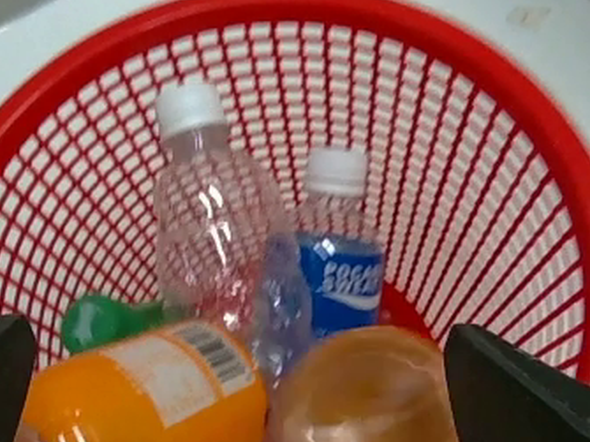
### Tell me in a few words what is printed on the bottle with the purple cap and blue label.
Its cap is white; it says Pocari Sweat

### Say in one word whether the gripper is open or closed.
Open

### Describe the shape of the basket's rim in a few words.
Round, like a circle

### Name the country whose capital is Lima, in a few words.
Peru

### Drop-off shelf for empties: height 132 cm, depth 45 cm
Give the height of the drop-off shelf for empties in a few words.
132 cm

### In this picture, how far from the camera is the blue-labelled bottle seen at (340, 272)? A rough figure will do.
0.33m

